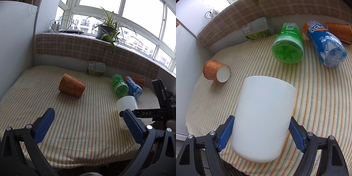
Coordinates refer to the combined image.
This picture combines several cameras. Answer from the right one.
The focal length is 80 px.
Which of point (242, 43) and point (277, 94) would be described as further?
point (242, 43)

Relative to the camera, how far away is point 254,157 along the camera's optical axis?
0.208 ft

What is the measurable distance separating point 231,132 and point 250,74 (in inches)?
5.98

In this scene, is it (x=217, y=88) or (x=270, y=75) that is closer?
(x=270, y=75)

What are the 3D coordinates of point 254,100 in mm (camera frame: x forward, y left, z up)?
(82, 10, -12)

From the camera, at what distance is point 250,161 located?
6.4cm

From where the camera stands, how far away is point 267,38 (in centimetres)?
26.7

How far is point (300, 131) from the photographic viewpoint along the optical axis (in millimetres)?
74

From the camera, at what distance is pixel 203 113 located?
219 mm

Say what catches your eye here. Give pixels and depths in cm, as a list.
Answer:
- white cup (264, 119): 7.5 cm

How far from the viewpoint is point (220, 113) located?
18.8 centimetres

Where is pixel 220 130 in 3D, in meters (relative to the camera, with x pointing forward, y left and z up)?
(0.071, 0.046, -0.045)

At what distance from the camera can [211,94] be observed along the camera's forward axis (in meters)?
0.24

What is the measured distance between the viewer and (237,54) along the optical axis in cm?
28.8

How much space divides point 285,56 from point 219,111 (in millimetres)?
209

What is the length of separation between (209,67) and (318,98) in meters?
0.29

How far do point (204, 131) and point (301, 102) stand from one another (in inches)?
10.96

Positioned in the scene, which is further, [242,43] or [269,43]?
[242,43]
